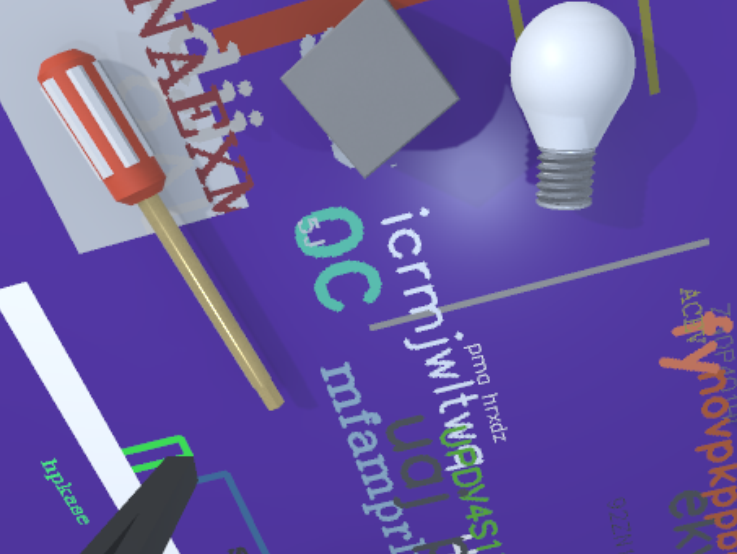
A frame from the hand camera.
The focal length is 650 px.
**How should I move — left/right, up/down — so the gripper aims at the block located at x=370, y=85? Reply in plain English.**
Centering the claw on the block located at x=370, y=85 means moving it 26 mm left and 41 mm up.

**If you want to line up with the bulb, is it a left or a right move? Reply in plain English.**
In the photo, the bulb is found to the right of the gripper.

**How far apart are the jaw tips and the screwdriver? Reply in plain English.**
From the fingertips, the distance to the screwdriver comes to 152 mm.

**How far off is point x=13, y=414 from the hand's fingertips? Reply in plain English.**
The gap between the jaw tips and point x=13, y=414 is about 223 mm.

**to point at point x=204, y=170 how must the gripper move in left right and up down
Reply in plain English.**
Centering the claw on point x=204, y=170 means moving it 82 mm left and 14 mm up.

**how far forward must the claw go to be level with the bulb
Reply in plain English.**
In the pointing direction, the distance still to close between the jaws and the bulb is 102 mm.

